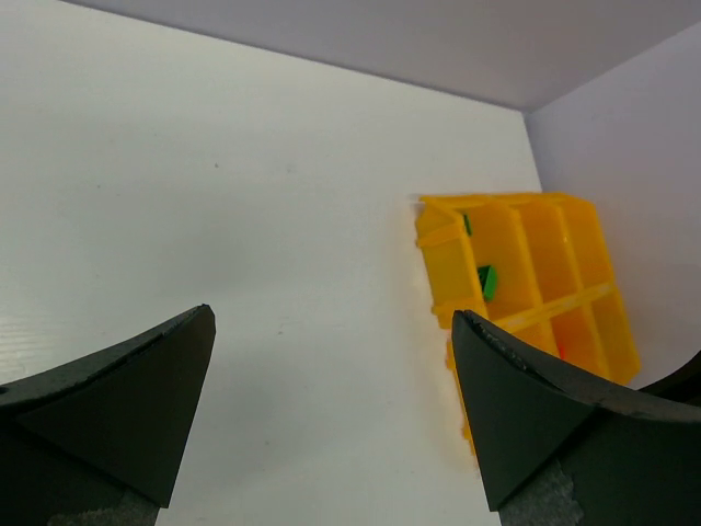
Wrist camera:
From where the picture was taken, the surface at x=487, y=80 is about 26.1 in away.
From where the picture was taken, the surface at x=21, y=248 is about 12.5 in away.
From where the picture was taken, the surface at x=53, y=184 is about 13.3 in away.
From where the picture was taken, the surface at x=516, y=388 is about 3.7 in away.
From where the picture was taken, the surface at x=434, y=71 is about 23.9 in away.
